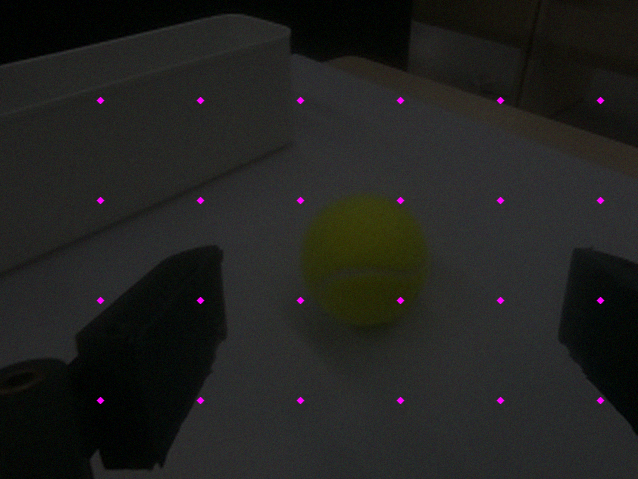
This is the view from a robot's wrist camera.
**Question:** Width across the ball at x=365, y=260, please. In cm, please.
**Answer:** 6.3 cm.

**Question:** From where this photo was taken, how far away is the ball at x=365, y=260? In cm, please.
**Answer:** 19.9 cm.

